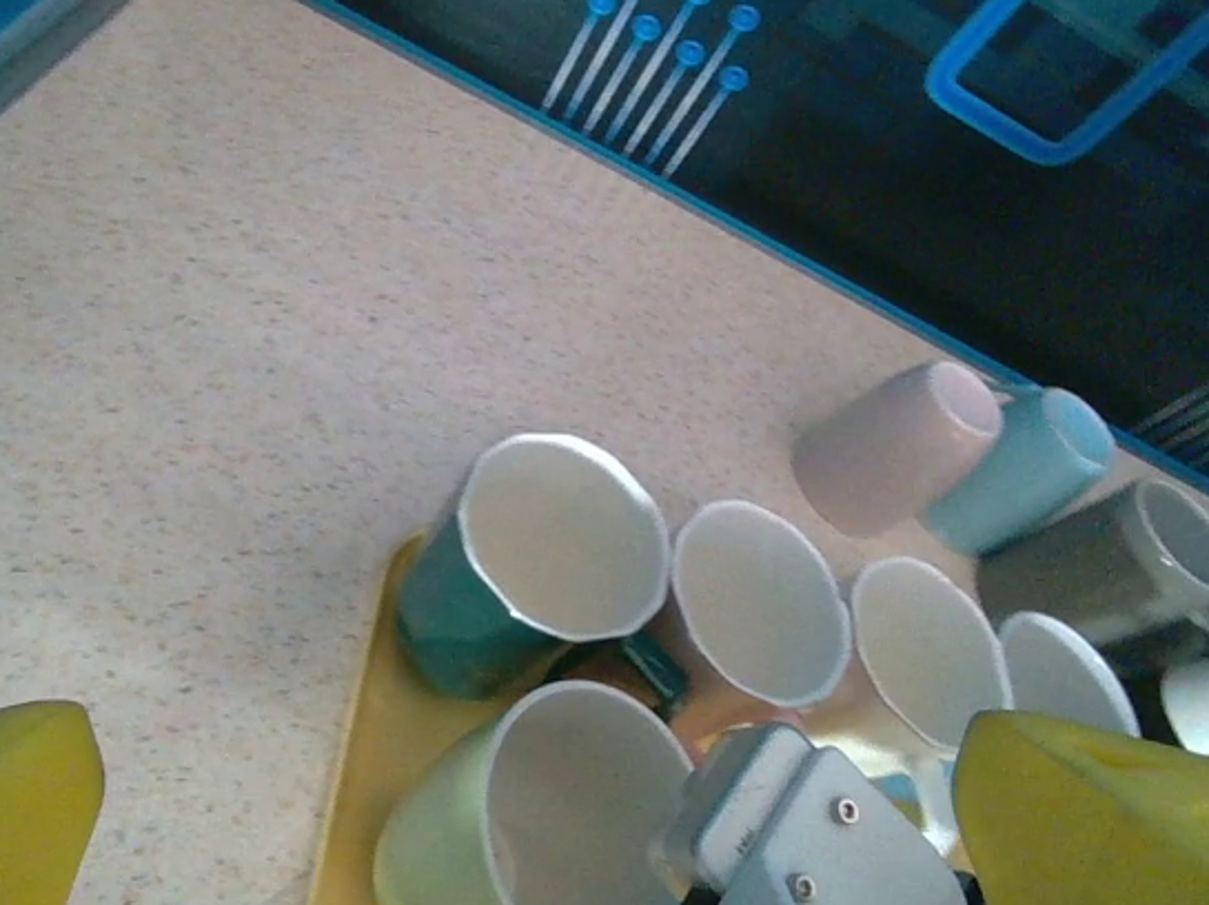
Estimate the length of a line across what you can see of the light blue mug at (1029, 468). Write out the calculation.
Real size ≈ 11.5 cm
Edges: (981, 552), (1072, 395)
Size in pixels = √((1072 - 981)² + (552 - 395)²) = 181 px
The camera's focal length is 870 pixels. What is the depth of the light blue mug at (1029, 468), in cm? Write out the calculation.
Depth = focal length × real size / size in pixels = 870 × 11.5 / 181 = 55.3 cm
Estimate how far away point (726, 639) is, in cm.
34.4
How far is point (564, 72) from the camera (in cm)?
65.2
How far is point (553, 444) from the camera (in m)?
0.333
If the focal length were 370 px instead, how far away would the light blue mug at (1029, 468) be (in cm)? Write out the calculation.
Depth = focal length × real size / size in pixels = 370 × 11.5 / 181 = 23.5 cm
